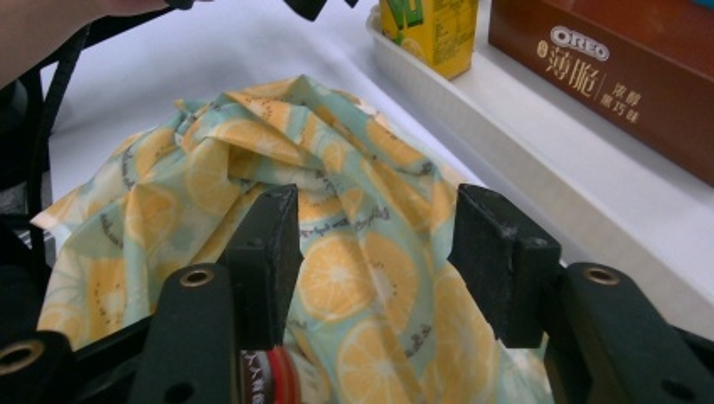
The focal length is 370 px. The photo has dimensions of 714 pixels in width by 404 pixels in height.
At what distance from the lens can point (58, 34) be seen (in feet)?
0.98

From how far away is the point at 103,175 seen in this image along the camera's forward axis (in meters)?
0.22

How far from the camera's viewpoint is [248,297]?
7.5 cm

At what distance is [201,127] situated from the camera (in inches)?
8.53

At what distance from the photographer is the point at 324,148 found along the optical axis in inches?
7.61

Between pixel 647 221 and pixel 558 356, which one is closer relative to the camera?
pixel 558 356

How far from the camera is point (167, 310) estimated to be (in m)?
0.06

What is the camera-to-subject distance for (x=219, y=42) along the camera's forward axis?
1.252 ft

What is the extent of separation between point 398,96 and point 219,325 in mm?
255

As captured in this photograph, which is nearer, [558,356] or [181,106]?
[558,356]

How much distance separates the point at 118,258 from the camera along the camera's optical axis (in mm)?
191

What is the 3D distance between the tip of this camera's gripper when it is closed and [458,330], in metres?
0.04

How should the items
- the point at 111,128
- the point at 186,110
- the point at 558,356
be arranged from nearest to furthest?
1. the point at 558,356
2. the point at 186,110
3. the point at 111,128

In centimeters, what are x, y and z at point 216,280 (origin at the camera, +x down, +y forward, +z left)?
(1.5, 6.9, 2.6)

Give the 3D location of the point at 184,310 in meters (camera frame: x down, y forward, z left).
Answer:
(0.018, 0.061, 0.029)

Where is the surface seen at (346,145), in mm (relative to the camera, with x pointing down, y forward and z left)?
(-30, 192, 5)

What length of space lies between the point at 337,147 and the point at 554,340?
0.460 ft

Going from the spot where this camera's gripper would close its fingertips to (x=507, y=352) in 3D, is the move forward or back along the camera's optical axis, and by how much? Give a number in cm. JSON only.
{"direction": "forward", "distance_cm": 2.1}

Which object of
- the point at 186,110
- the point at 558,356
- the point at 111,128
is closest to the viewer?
the point at 558,356

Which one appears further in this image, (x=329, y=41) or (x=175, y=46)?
(x=175, y=46)

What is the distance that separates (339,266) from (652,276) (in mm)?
148

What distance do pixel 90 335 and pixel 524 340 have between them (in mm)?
180

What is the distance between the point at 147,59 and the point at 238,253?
0.41 m

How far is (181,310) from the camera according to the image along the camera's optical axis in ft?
0.20

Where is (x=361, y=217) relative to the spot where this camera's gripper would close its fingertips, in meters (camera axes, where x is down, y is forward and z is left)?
(-0.001, 0.069, 0.006)

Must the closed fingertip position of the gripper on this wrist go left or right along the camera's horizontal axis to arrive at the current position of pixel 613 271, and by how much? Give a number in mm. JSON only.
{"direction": "right", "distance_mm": 41}

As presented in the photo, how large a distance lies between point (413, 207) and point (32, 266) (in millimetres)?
395
